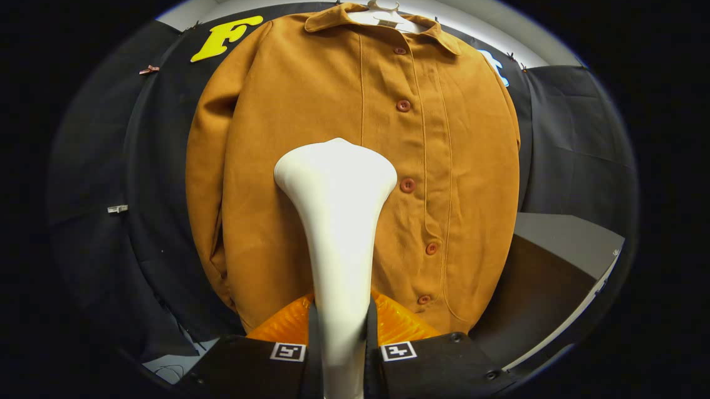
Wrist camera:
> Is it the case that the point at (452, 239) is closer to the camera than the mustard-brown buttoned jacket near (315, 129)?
No
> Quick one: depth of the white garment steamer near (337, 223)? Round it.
12 centimeters
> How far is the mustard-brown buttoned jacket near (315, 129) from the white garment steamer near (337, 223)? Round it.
11 centimeters
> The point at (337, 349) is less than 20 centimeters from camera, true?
Yes
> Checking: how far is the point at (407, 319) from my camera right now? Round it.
9 centimeters
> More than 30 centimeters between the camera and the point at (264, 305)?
No
